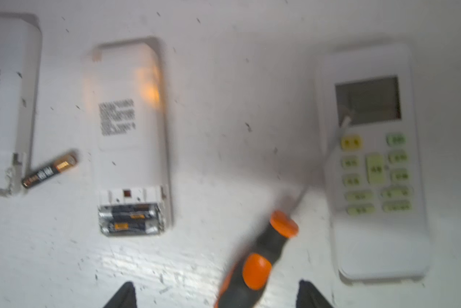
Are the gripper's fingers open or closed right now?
Open
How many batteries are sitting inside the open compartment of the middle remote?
Two batteries
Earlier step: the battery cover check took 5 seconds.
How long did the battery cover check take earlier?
The battery cover check took 5 seconds.
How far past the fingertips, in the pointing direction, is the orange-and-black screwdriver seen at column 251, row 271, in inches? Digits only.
1.8
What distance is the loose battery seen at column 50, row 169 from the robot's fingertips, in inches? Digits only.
6.3
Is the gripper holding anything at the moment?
No, nothing
